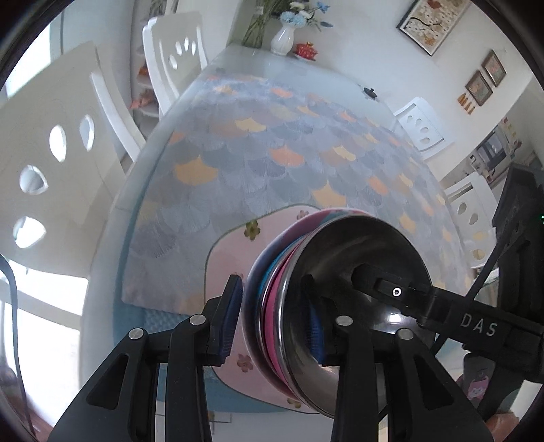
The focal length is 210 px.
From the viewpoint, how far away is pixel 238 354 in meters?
0.139

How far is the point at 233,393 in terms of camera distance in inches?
5.94

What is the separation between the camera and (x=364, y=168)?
377 millimetres

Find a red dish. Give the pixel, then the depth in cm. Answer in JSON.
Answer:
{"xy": [306, 50], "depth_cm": 66.0}

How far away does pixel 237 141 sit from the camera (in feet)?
0.989

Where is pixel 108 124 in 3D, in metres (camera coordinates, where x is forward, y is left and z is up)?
(0.246, 0.276, 0.176)

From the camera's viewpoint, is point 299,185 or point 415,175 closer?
point 299,185

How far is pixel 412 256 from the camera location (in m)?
0.121

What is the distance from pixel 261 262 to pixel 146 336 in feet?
0.224

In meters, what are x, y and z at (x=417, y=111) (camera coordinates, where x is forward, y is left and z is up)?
(0.712, -0.720, 0.562)

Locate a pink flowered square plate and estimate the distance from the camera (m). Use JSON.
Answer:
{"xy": [227, 258], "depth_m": 0.166}

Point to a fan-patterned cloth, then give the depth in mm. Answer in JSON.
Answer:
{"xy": [272, 146], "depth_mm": 318}

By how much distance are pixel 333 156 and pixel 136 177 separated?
1.075ft

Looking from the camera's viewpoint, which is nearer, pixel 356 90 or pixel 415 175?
pixel 415 175

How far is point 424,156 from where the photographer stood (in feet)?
2.195

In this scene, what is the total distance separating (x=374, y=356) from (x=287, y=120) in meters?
0.405

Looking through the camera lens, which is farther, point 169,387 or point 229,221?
point 229,221

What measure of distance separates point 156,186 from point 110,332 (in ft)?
0.572

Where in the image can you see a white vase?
(283, 39)

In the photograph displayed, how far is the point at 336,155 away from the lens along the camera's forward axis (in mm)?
364

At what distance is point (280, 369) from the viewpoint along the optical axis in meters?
0.075
